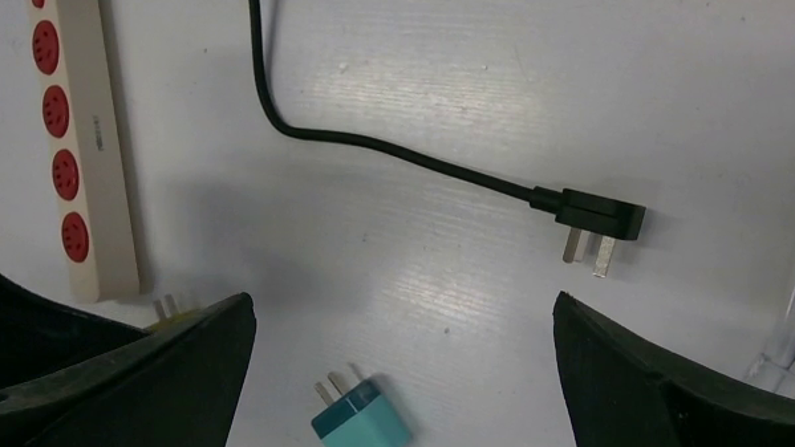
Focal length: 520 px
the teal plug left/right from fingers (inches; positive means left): 1
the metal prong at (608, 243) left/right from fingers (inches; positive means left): -4
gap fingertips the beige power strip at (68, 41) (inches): 14
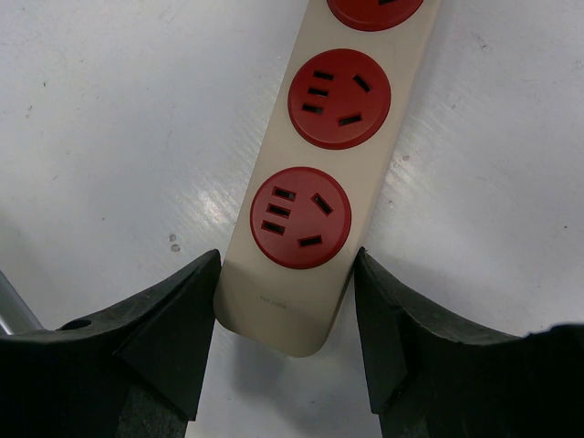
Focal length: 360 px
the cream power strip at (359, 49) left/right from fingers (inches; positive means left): -1
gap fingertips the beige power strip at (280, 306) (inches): 1
